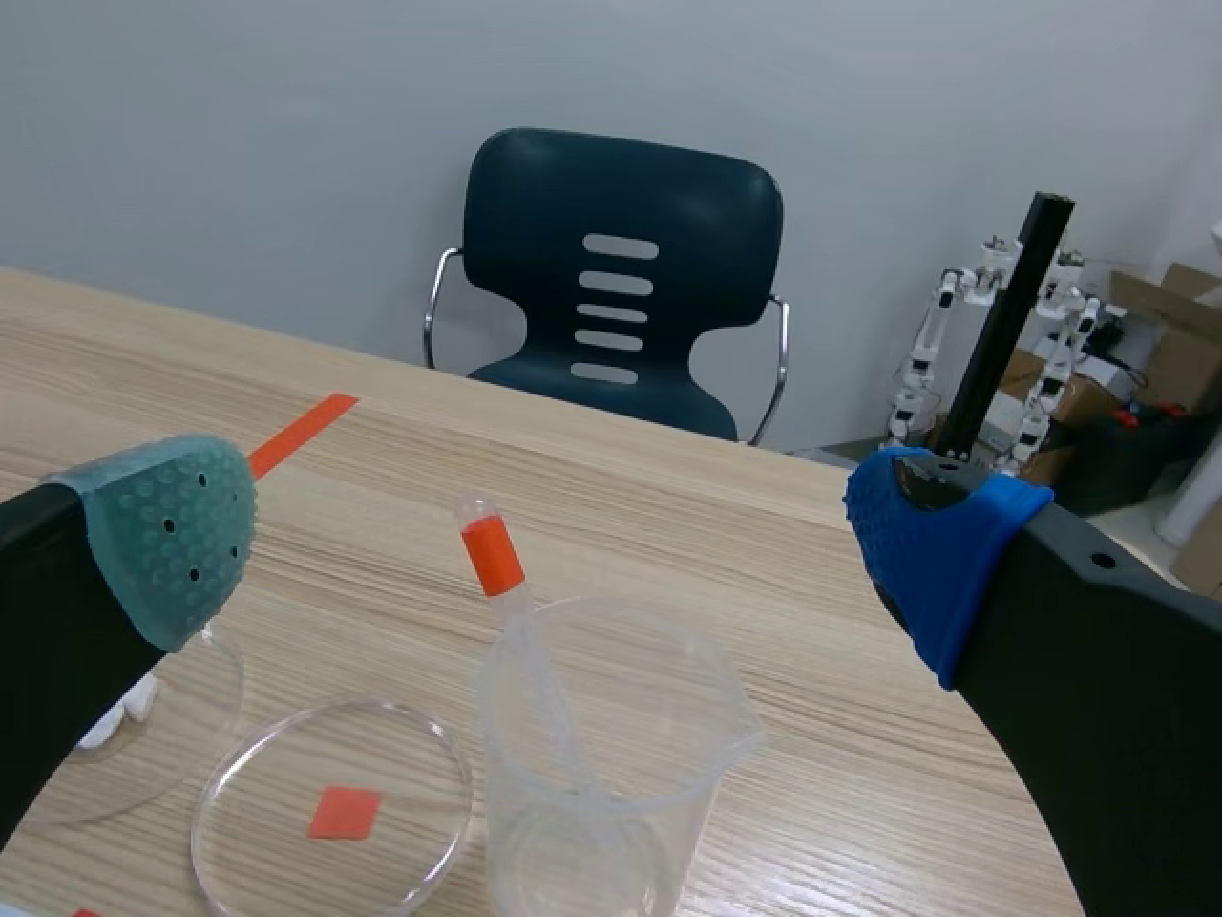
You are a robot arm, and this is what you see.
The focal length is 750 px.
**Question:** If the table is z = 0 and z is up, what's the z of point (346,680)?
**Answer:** 0.0 cm.

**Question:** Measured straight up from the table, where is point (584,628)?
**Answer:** 9.2 cm.

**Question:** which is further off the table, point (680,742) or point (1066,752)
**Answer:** Point (1066,752).

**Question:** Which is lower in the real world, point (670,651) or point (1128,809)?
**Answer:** Point (670,651).

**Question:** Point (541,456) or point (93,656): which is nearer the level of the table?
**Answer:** Point (541,456).

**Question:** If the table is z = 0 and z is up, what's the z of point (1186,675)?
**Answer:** 22.0 cm.

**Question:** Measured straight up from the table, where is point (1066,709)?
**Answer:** 20.7 cm.

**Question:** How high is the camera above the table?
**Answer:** 26.4 cm.

